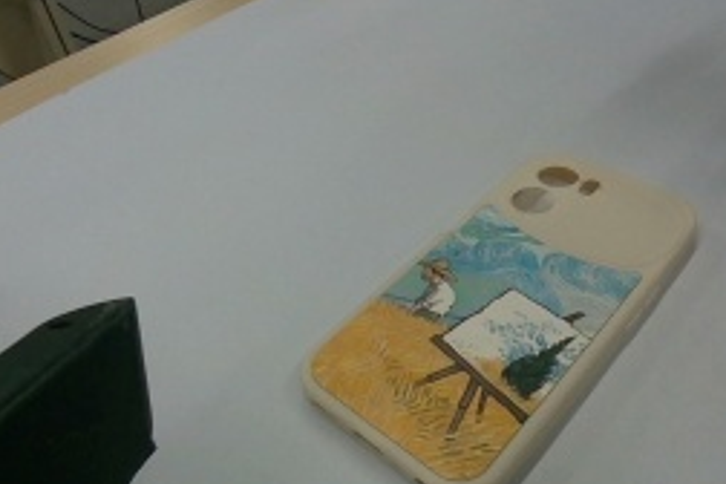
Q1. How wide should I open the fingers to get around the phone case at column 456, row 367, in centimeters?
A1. About 8.2 cm across.

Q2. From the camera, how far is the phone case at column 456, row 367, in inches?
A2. The phone case at column 456, row 367 sits about 8.4 in away.

